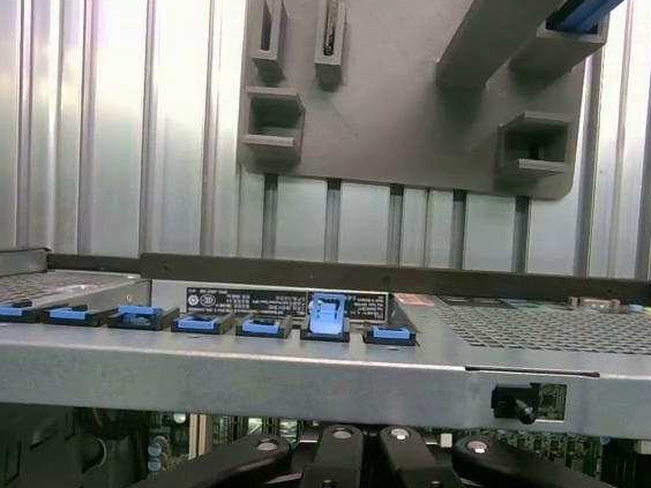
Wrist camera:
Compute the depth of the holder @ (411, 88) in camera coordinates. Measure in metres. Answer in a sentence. Looking through the camera, the holder @ (411, 88) is about 0.280 metres away.
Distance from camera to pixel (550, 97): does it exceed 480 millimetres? Nope
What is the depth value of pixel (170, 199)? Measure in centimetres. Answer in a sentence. Measured from the camera, pixel (170, 199) is 29.0 centimetres away.
